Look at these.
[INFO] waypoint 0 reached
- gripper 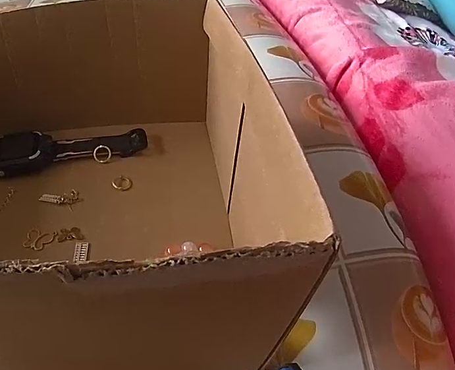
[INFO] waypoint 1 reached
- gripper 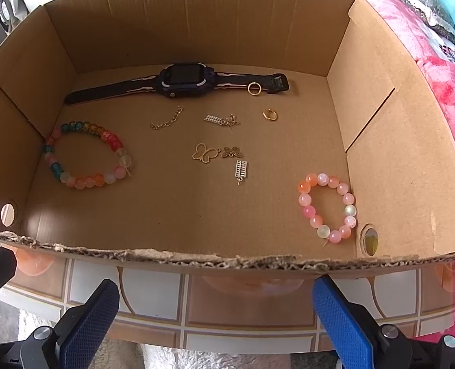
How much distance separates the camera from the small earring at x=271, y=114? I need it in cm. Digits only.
22
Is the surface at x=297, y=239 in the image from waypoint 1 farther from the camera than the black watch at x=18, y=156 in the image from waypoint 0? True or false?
false
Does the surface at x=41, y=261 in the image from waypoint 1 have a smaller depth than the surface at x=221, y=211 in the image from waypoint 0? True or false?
true
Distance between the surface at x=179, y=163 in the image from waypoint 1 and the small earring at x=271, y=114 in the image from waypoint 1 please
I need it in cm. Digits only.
9
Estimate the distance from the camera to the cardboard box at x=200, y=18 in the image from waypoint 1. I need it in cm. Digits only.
20
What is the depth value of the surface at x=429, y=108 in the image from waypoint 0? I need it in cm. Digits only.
34
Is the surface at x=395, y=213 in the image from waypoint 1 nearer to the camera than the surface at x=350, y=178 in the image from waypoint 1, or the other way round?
surface at x=395, y=213 in the image from waypoint 1
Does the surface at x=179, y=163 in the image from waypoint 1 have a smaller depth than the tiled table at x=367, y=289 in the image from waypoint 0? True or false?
true
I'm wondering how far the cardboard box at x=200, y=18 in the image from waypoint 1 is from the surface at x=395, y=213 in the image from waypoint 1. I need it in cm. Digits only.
23
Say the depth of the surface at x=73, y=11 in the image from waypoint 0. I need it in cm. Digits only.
26
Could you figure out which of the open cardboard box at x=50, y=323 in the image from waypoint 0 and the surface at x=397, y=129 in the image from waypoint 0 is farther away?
surface at x=397, y=129 in the image from waypoint 0
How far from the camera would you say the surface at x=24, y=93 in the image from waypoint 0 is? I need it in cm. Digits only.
29
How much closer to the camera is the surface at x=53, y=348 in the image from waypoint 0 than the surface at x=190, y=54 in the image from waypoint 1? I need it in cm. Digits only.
10
